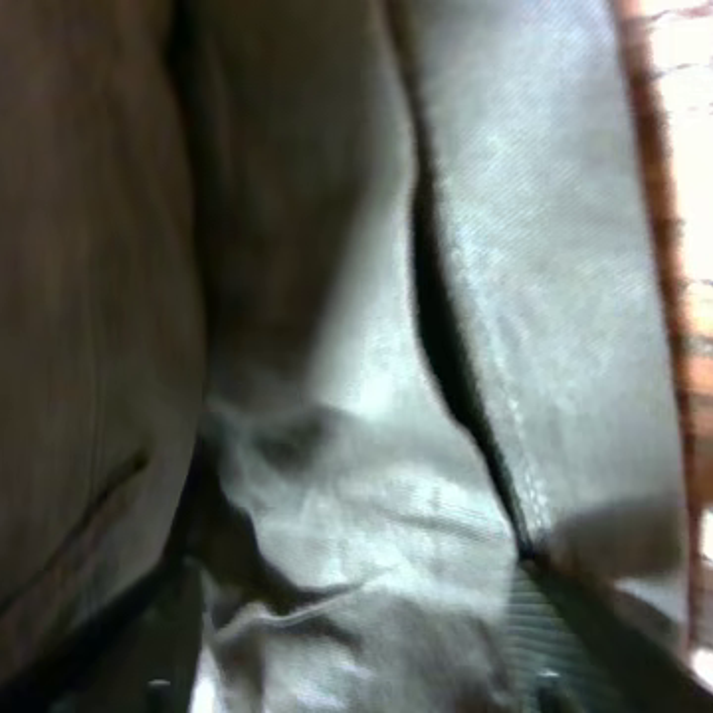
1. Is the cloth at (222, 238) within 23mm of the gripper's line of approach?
no
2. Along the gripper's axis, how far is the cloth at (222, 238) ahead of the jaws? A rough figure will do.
34mm
